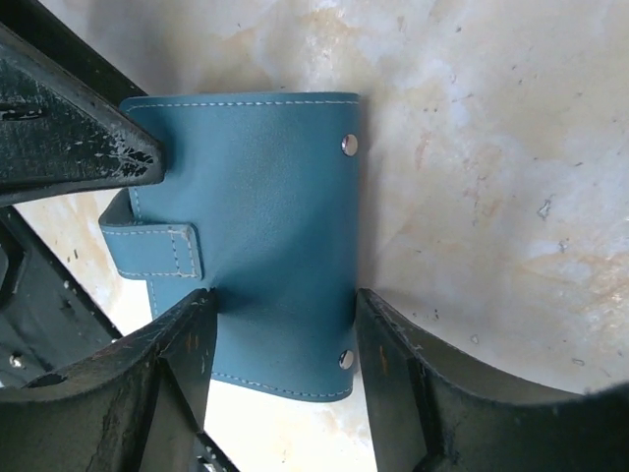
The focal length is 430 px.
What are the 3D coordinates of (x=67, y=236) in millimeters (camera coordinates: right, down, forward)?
(-132, 0, 220)

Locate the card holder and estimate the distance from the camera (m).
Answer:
(271, 197), 0.134 m

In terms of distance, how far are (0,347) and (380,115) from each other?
10.94 inches

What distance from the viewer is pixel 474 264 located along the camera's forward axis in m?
0.135

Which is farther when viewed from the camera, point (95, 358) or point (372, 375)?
point (372, 375)

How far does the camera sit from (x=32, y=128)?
0.356 ft

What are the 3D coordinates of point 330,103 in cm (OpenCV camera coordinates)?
(0.5, -3.9, 12.6)

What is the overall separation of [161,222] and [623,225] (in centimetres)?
13.9

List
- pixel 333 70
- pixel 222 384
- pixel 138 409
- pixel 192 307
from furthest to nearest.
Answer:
pixel 222 384 → pixel 333 70 → pixel 192 307 → pixel 138 409

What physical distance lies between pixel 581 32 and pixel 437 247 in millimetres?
68

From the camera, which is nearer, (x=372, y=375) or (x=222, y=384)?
(x=372, y=375)

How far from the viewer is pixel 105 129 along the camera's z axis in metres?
0.116

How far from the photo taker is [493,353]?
0.139 meters

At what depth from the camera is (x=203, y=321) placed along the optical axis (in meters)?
0.123

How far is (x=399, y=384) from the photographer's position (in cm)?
9.0

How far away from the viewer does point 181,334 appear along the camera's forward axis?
3.91 inches

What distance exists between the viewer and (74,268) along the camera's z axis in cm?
22.3

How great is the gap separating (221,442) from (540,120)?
0.191m
